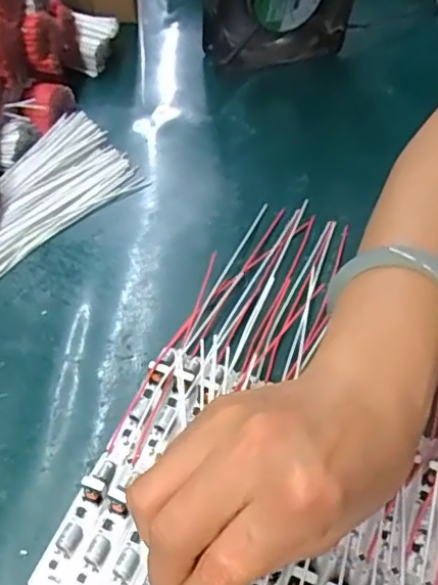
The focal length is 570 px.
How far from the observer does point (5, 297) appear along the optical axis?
353mm

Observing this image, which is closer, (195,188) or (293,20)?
(195,188)

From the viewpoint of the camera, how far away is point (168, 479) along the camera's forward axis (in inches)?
8.28

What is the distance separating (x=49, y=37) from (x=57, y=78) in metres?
0.03

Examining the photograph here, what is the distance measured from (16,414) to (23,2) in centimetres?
30.3

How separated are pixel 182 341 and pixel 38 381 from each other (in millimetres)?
86

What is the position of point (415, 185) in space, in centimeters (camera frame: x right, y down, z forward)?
(10.8, -5.7, 34.5)

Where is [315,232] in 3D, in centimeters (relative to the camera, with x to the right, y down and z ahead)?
(6.4, -3.7, 40.5)

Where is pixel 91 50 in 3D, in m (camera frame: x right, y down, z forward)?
(-0.110, -0.200, 0.509)

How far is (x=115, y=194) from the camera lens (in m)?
0.42

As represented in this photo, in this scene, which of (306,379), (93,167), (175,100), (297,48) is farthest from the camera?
(297,48)

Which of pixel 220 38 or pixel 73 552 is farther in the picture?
pixel 220 38

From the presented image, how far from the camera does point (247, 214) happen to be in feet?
1.37

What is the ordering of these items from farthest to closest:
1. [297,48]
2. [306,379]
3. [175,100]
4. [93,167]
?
[297,48]
[175,100]
[93,167]
[306,379]

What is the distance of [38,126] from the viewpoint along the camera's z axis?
1.453 feet

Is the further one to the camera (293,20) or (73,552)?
(293,20)

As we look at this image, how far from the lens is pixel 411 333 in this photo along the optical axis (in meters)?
0.27

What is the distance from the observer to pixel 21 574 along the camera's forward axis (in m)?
0.24

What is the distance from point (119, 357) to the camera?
40.0 centimetres

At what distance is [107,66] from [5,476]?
39.6cm

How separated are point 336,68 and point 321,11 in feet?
0.16

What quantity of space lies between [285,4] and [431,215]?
0.879 ft

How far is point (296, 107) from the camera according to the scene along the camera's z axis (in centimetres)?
52.1
